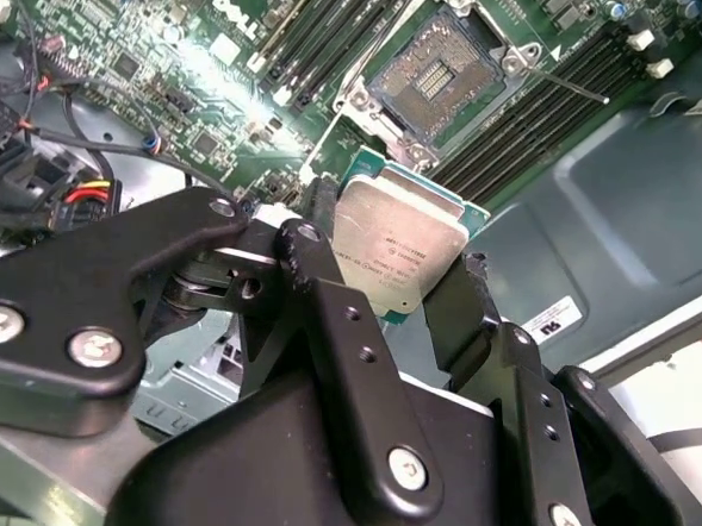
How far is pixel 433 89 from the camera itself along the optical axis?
26.5 centimetres

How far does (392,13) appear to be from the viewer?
0.806 ft

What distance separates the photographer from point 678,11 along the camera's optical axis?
23.9 cm

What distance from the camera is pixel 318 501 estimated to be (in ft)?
0.198

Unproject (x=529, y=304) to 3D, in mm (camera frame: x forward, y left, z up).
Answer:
(237, -91, -21)

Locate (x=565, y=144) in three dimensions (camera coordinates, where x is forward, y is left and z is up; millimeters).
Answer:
(282, -130, 72)

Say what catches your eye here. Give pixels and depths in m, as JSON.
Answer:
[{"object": "cpu", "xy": [398, 251], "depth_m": 0.148}]

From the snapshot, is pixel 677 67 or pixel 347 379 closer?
pixel 347 379

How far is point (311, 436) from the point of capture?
69 millimetres

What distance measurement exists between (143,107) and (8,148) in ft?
0.239

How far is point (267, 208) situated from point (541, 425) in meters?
0.084

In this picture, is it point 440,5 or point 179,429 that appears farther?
point 179,429

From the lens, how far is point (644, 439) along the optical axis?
0.329 feet

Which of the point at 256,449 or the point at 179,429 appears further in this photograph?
the point at 179,429

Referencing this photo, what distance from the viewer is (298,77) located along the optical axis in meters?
0.261

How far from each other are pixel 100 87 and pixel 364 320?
0.858ft

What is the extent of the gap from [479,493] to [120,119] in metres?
0.301

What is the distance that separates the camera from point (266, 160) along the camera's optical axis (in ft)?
0.968
